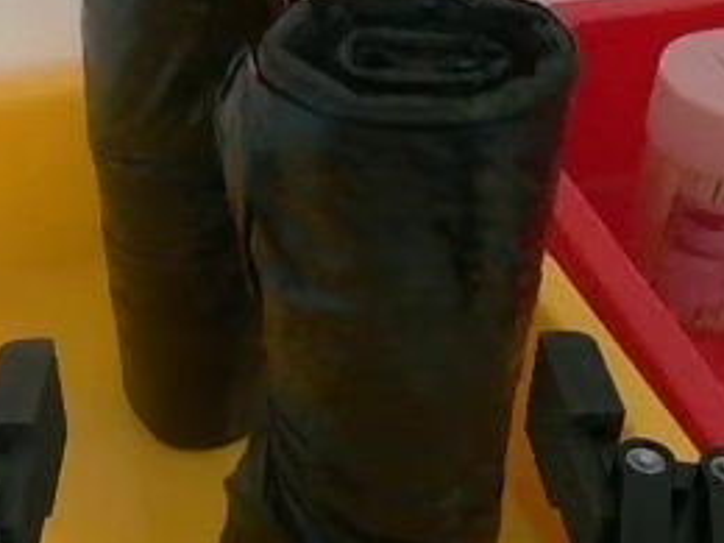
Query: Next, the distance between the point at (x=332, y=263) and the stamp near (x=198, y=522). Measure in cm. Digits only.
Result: not visible
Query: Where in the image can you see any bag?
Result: (x=391, y=246)
